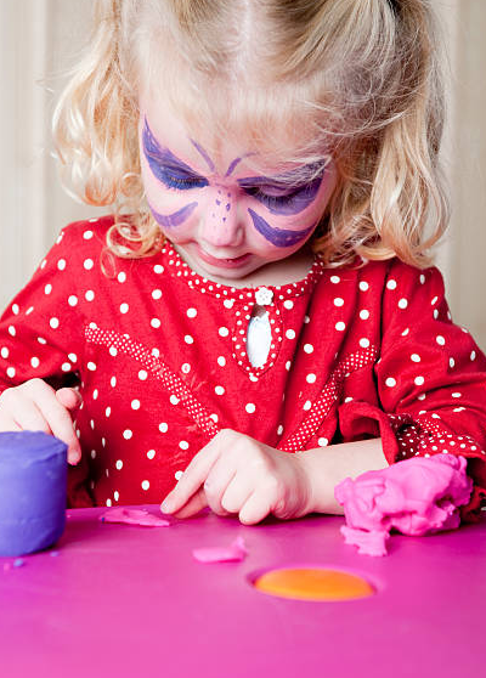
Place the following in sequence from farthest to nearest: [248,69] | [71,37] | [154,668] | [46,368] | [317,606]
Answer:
[71,37] → [46,368] → [248,69] → [317,606] → [154,668]

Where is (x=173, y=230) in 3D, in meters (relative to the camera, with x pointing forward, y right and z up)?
(0.90, -0.07, 0.10)

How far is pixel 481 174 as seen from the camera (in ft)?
5.54

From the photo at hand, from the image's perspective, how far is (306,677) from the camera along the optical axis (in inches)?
18.6

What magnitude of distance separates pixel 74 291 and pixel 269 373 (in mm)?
234

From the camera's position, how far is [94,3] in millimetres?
1000

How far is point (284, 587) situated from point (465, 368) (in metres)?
0.46

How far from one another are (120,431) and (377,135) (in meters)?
0.42

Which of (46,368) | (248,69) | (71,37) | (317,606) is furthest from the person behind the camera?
(71,37)

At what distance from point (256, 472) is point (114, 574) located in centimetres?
20

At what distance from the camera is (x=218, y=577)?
61cm

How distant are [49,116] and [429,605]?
1198 mm

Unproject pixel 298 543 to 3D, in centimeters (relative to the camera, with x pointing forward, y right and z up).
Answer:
(71, 4, -15)

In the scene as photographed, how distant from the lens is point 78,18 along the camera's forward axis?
130cm

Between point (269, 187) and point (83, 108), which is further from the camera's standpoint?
point (83, 108)

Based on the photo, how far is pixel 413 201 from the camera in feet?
3.29

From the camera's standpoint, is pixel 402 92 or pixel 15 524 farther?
pixel 402 92

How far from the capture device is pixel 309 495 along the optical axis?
2.65ft

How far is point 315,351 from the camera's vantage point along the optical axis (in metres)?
1.03

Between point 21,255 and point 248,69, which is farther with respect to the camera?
point 21,255

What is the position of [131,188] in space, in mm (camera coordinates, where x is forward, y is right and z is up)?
(1076, -127, 171)

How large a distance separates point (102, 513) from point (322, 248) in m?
0.42

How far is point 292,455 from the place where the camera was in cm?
86
